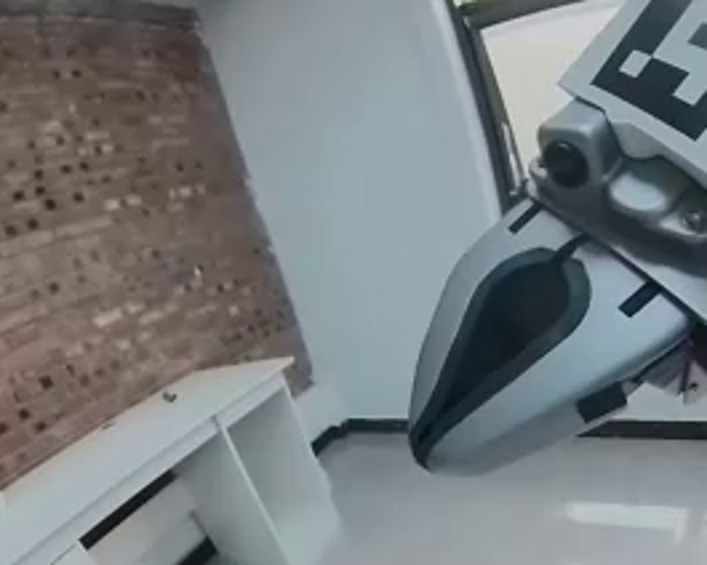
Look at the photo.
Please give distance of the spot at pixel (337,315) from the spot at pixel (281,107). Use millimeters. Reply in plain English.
A straight line from the spot at pixel (337,315) to the spot at pixel (281,107) would be 1096 mm long.
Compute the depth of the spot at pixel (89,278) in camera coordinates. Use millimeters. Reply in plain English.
The camera sees the spot at pixel (89,278) at a depth of 1435 mm.
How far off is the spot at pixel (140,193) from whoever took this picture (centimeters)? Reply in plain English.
The camera is separated from the spot at pixel (140,193) by 170.1 cm.
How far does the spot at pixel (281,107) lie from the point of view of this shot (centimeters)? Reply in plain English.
The spot at pixel (281,107) appears at a camera distance of 208.1 cm.
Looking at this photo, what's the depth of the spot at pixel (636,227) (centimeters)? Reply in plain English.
Seen from the camera, the spot at pixel (636,227) lies at a depth of 12.2 cm.
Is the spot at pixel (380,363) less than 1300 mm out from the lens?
no
